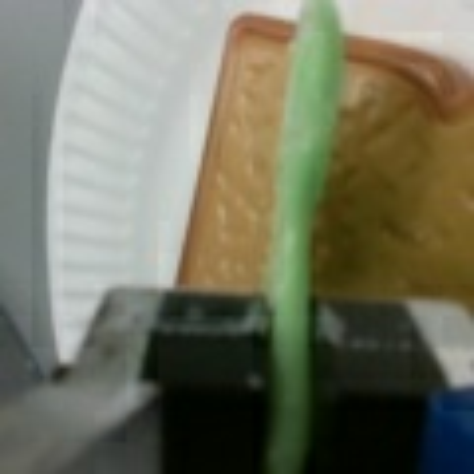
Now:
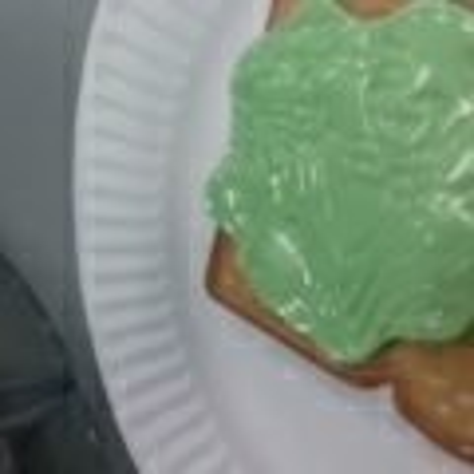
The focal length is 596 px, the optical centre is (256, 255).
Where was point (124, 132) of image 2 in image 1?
[93, 180]
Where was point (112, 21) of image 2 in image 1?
[79, 74]
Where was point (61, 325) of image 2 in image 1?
[43, 364]
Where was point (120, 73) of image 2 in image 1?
[87, 123]
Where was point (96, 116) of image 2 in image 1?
[66, 164]
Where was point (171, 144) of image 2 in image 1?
[138, 191]
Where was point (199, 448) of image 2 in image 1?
out of view
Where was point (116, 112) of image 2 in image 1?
[85, 161]
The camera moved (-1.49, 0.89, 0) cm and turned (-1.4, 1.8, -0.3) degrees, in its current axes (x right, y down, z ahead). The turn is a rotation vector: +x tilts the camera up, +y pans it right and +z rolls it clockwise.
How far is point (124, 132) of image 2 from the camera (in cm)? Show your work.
In image 1: (93, 180)
Lens distortion: small
Without the rotation = (93, 180) rotated by (1.4, -1.8, 0.3) degrees = (73, 163)
Parallax in x = 73 - 124 = -51 px
Pixels from centre = 73 - 256 = -183 px
Depth = (focal length × move right - pixels from centre × move ahead) / parallax = (596 × (-1.49) - (-183) × 0) / (-51) = (-888.04 - 0) / (-51) = -888.04 / (-51) = 17.4 cm
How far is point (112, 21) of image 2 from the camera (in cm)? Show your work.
In image 1: (79, 74)
Lens distortion: small
Without the rotation = (79, 74) rotated by (1.4, -1.8, 0.3) degrees = (58, 55)
Parallax in x = 58 - 112 = -54 px
Pixels from centre = 58 - 256 = -198 px
Depth = (focal length × move right - pixels from centre × move ahead) / parallax = (596 × (-1.49) - (-198) × 0) / (-54) = (-888.04 - 0) / (-54) = -888.04 / (-54) = 16.4 cm
